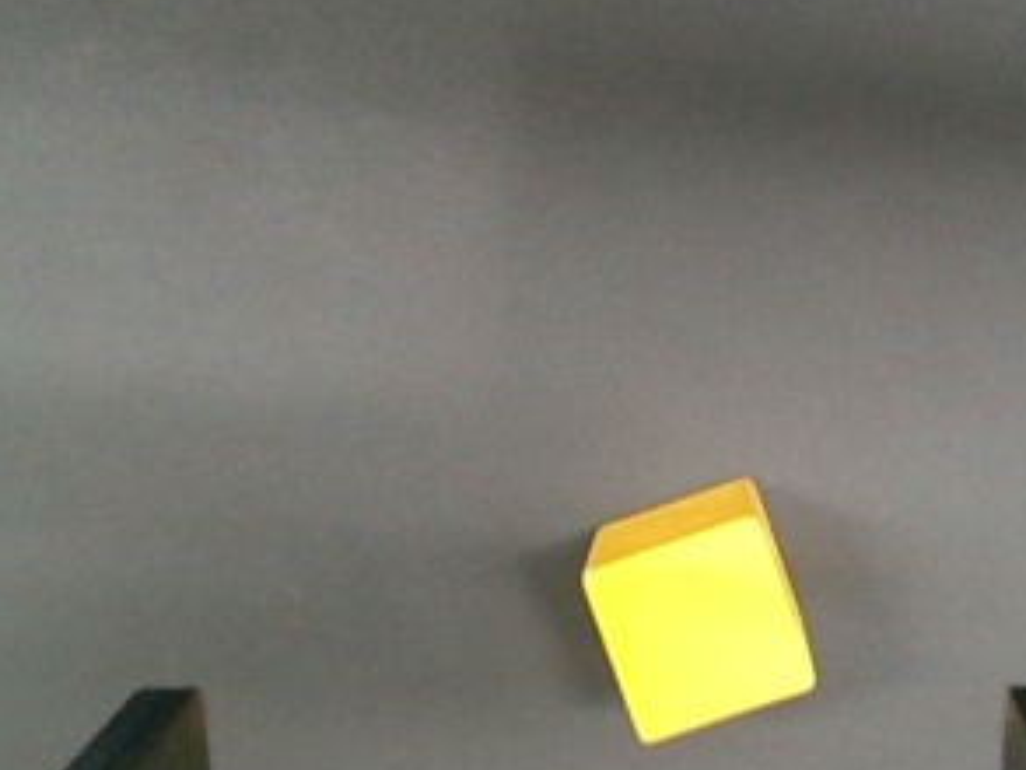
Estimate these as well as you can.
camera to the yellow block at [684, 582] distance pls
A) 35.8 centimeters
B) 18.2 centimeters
A

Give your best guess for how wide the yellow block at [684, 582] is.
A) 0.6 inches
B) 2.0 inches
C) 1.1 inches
B

